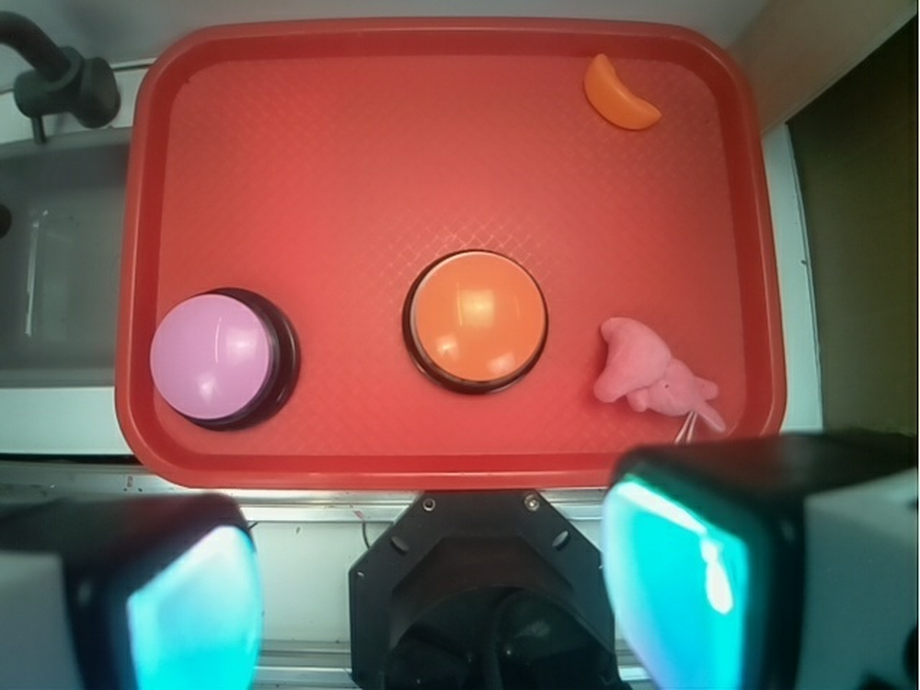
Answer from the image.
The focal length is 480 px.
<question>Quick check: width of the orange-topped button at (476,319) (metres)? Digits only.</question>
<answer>0.077</answer>
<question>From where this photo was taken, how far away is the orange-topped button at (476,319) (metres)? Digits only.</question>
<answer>0.263</answer>
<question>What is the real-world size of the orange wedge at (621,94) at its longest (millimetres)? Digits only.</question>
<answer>55</answer>
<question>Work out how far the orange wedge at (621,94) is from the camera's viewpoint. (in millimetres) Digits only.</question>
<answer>303</answer>
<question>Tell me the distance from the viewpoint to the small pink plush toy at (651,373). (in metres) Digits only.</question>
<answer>0.281</answer>
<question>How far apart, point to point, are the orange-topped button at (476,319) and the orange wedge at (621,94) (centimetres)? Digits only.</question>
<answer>18.7</answer>
